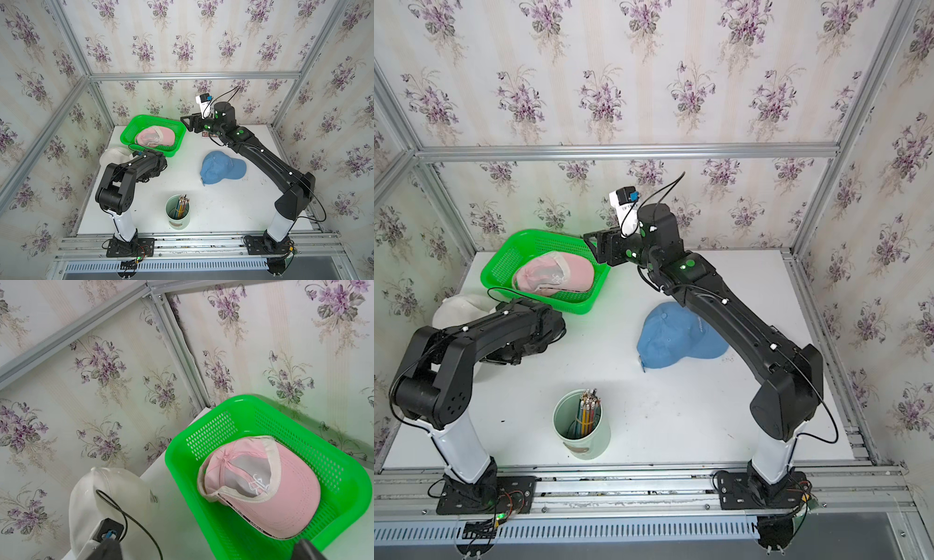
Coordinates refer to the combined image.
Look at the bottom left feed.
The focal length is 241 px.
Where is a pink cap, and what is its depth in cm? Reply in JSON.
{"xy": [271, 487], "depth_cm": 50.1}
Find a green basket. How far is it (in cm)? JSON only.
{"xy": [178, 461], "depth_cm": 58.1}
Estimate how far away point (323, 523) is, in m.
0.43
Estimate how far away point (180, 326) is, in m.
0.71
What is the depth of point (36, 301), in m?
0.49
